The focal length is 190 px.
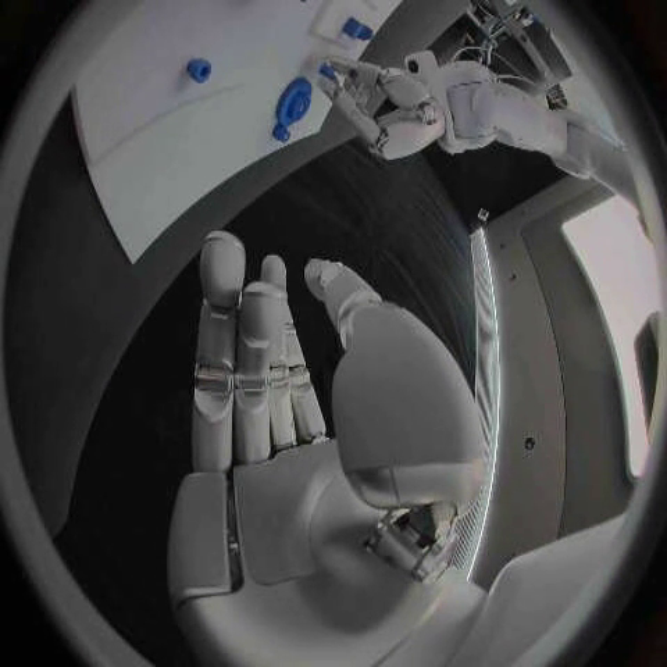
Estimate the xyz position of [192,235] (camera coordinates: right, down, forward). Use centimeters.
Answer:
(-20.0, -11.4, 21.8)

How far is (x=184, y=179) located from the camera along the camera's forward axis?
5.12 inches

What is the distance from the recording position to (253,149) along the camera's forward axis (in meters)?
0.197

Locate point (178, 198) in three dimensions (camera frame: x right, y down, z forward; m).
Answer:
(-0.157, -0.113, 0.138)

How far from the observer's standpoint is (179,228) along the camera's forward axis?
0.189m

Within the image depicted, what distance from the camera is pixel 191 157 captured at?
0.119m

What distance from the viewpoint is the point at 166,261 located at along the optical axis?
190 millimetres

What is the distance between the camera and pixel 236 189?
255mm

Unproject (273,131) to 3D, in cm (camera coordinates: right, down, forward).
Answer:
(-7.9, -23.0, 20.0)

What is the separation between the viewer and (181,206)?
0.492 ft

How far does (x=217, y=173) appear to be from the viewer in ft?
0.559

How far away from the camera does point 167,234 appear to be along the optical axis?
0.172m
